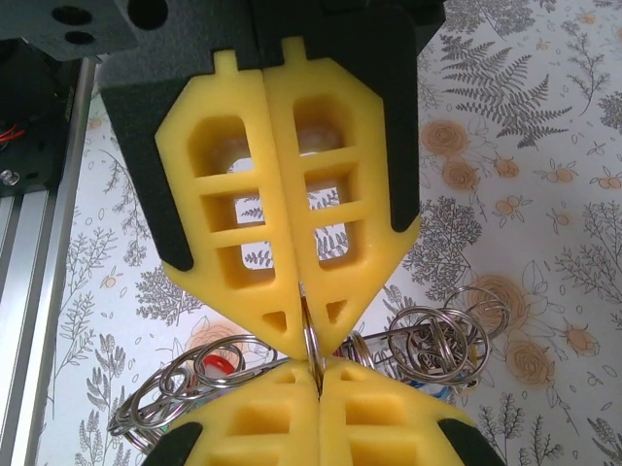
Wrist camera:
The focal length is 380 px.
How far is it, along the gripper's heading, from the fingertips to the rail @ <29, 252>?
A) 6 cm
B) 11 cm
C) 20 cm
C
State whether the rail @ <29, 252> appears left or right of the gripper.
A) left
B) right
A
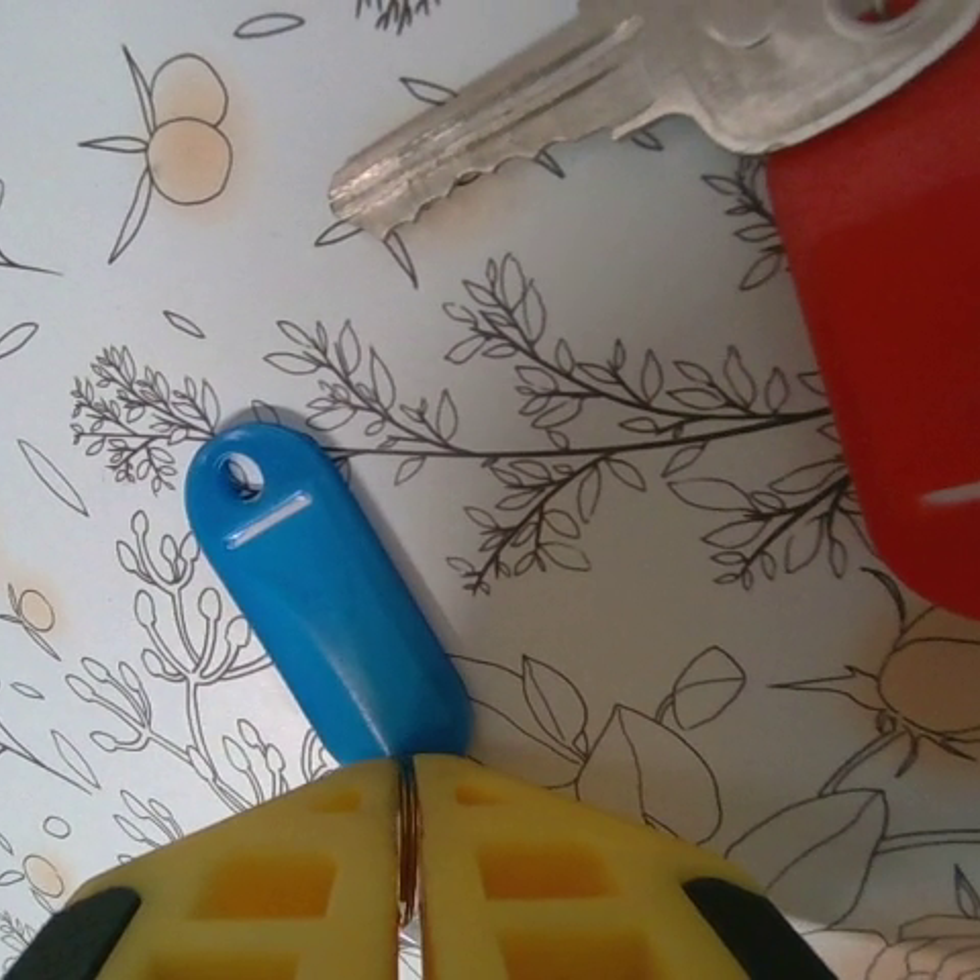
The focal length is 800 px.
State whether the red-tagged key @ <913, 348> appears left or right of the gripper.
A) left
B) right
B
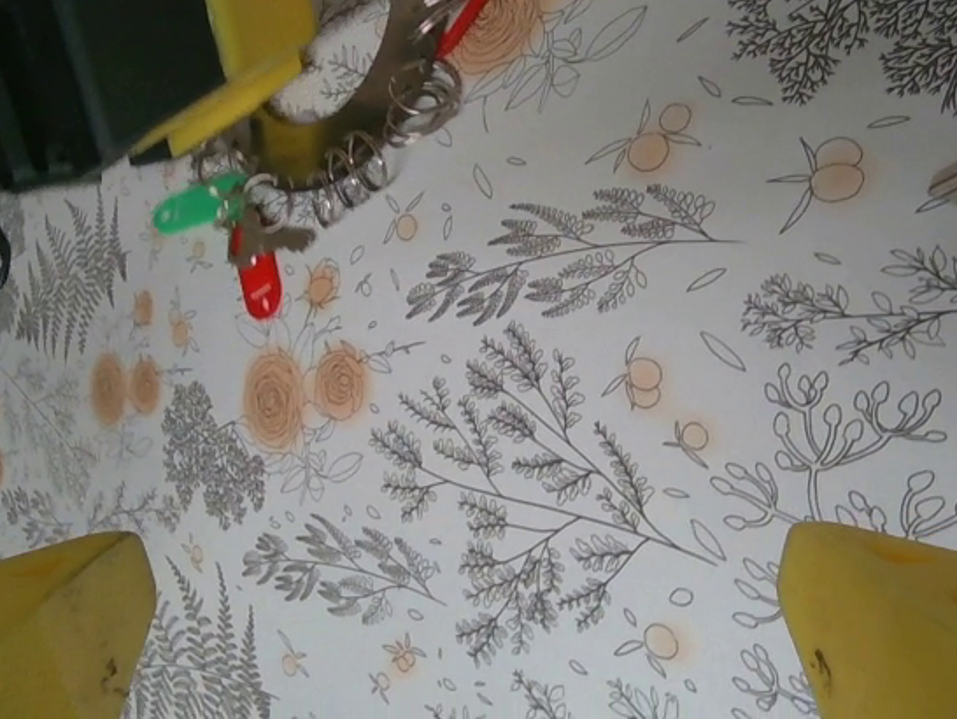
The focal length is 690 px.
State whether the green tag @ <198, 206> appears left or right of the gripper.
A) left
B) right
A
